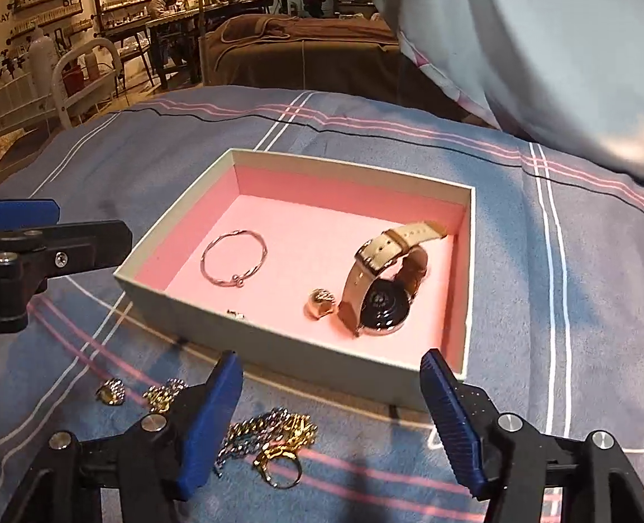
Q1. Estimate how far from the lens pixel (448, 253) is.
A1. 0.246 m

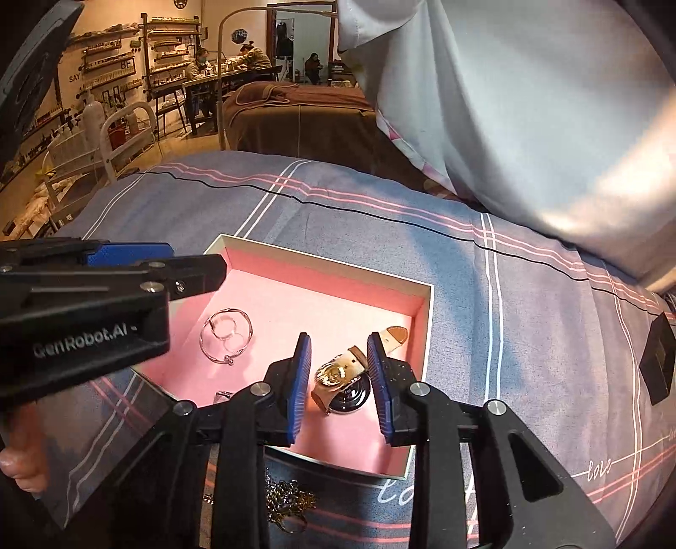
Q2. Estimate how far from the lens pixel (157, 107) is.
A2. 2.272 m

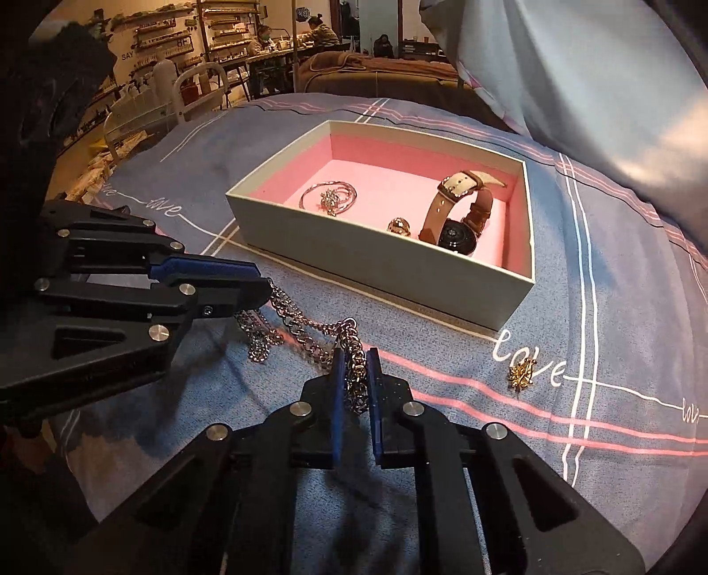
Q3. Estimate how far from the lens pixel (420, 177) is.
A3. 0.249 m

